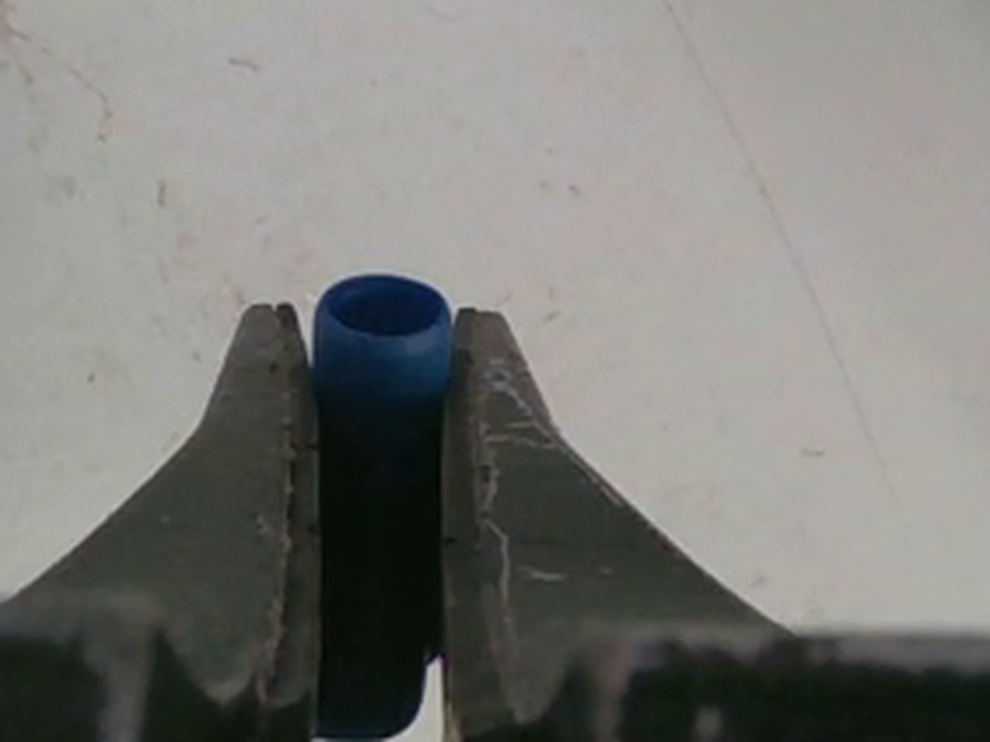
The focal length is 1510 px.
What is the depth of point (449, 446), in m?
0.11
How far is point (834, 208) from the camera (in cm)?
39.3
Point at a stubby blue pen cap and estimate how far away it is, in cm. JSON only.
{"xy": [379, 376], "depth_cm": 11.7}
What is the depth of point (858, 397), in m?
0.38
